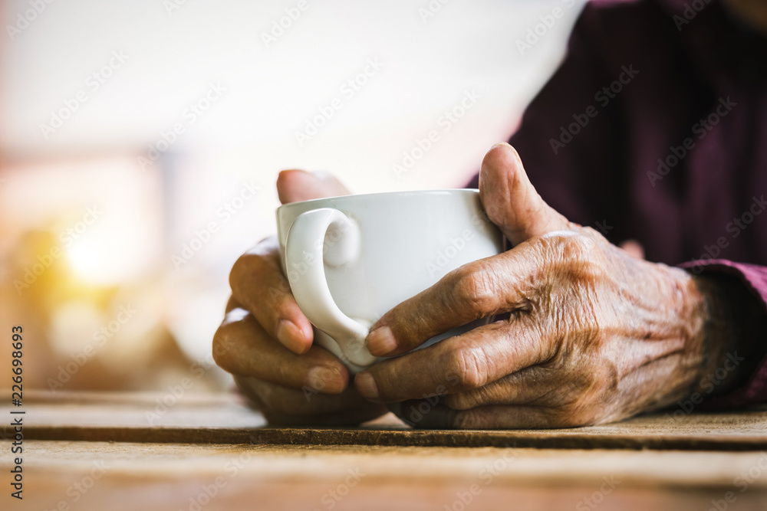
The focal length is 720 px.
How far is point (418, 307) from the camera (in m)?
0.309
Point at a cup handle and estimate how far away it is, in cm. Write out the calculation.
Pixel: (316, 281)
Edges: (308, 211), (347, 361)
Size in the image = sqrt((347 - 308)^2 + (361 - 211)^2) = 155 px
Real size: about 6.5 cm
Distance = focal length * real size / size in the image = 720 * 6.5 / 155 = 30.2 cm
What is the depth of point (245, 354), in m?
0.380
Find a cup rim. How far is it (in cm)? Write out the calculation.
Pixel: (381, 194)
Edges: (277, 208), (478, 189)
Size in the image = sqrt((478 - 277)^2 + (208 - 189)^2) = 202 px
Real size: about 8.6 cm
Distance = focal length * real size / size in the image = 720 * 8.6 / 202 = 30.7 cm
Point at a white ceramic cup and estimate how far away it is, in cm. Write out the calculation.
Pixel: (376, 257)
Edges: (292, 290), (484, 214)
Size in the image = sqrt((484 - 292)^2 + (290 - 214)^2) = 206 px
Real size: about 8.9 cm
Distance = focal length * real size / size in the image = 720 * 8.9 / 206 = 31.1 cm
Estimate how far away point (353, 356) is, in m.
0.330
